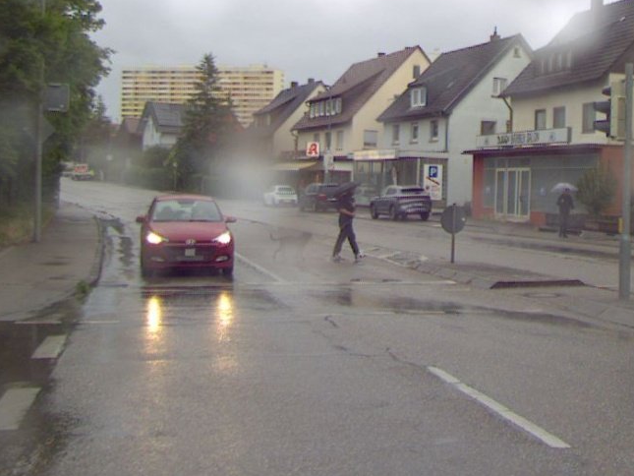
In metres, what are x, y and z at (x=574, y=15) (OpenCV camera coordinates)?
(13.45, -11.11, 48.86)

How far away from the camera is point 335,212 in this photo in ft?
75.4

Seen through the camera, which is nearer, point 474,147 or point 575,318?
point 575,318

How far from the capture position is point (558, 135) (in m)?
39.5

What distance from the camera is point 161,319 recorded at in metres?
18.4

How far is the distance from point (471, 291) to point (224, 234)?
601 cm

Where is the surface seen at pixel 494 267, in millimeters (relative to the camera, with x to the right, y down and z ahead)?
(3138, 482, 16770)

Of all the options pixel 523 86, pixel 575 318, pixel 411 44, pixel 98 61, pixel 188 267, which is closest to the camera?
pixel 575 318

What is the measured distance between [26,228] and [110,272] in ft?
34.7

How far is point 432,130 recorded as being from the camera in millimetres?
59191

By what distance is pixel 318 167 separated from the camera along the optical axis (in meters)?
73.6

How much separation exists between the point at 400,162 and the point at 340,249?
35.9 meters

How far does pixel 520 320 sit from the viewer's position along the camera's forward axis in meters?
11.2

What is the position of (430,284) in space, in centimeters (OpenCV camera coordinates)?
(181, 70, 1525)

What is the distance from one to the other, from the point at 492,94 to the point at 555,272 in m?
43.1

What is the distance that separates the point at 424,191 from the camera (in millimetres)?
56992

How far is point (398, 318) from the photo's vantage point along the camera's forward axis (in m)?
11.4

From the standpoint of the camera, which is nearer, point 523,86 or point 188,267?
point 188,267

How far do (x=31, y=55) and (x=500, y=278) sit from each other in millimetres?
14072

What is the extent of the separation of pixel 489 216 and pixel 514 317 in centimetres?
2960

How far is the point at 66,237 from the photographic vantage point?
944 inches

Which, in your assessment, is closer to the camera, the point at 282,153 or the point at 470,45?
the point at 470,45

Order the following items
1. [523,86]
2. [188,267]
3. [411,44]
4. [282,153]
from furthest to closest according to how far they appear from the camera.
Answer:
[282,153]
[411,44]
[523,86]
[188,267]
